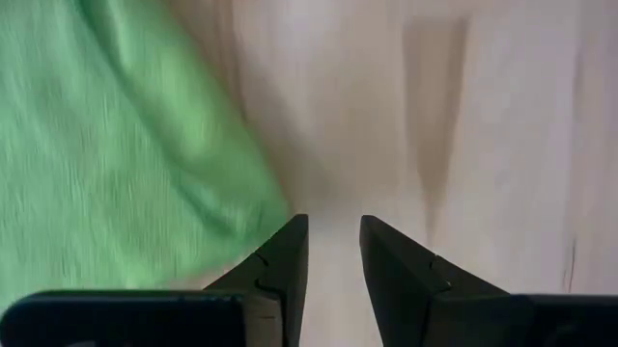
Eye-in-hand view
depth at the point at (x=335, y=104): 13.7 cm
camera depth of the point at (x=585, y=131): 13.5 cm
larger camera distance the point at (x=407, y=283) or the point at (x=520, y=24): the point at (x=520, y=24)
